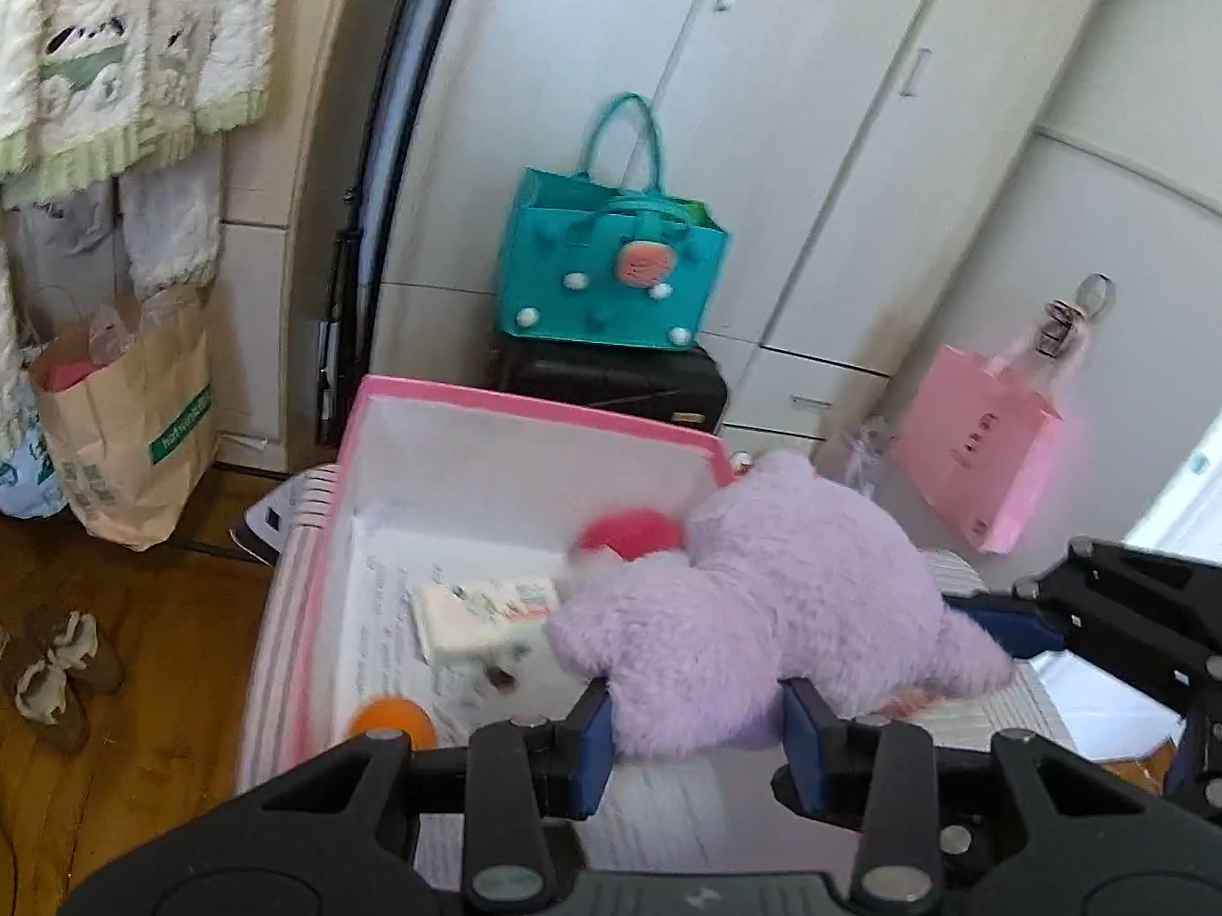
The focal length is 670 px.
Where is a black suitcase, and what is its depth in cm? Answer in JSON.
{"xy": [610, 385], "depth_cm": 90.6}
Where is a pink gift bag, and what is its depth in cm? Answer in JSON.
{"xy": [978, 459], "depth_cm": 104.8}
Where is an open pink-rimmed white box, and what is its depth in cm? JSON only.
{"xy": [535, 406], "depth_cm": 34.0}
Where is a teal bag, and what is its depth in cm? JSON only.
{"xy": [604, 265], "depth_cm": 81.7}
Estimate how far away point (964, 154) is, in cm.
100.6
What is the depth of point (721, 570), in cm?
16.4
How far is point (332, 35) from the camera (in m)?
0.66
